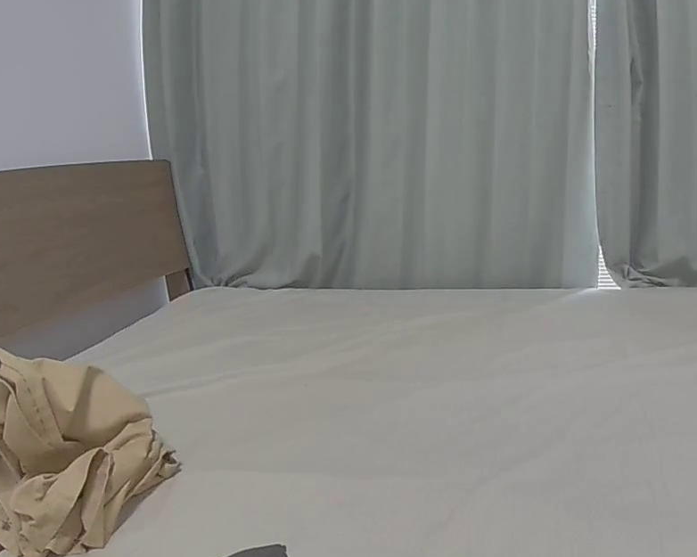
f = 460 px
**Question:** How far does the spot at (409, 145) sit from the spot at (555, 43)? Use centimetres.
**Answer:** 53.8 cm

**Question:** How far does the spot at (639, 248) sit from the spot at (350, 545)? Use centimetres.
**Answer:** 125.2 cm

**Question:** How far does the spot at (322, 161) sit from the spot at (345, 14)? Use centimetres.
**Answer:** 47.3 cm

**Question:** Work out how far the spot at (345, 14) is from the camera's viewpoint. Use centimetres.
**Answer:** 140.3 cm

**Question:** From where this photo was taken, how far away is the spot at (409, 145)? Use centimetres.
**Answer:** 142.6 cm

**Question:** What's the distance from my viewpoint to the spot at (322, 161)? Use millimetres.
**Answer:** 1508 mm

